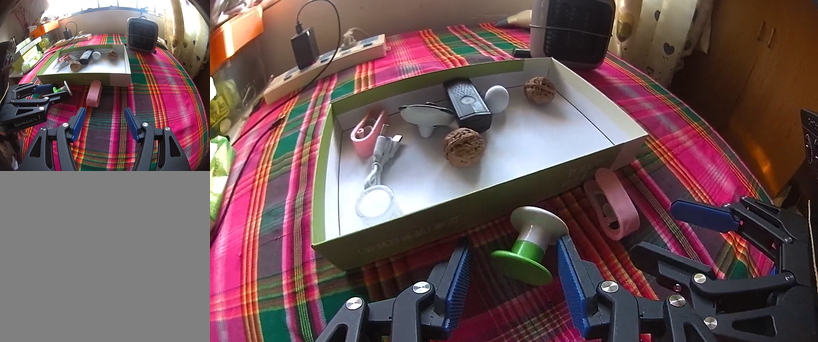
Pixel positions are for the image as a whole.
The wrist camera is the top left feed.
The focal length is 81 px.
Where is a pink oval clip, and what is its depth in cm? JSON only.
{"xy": [94, 93], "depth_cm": 13.1}
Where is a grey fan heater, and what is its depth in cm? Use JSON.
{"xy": [142, 35], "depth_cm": 20.7}
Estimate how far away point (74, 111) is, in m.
0.136
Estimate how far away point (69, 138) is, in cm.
6.0
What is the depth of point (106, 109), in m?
0.135
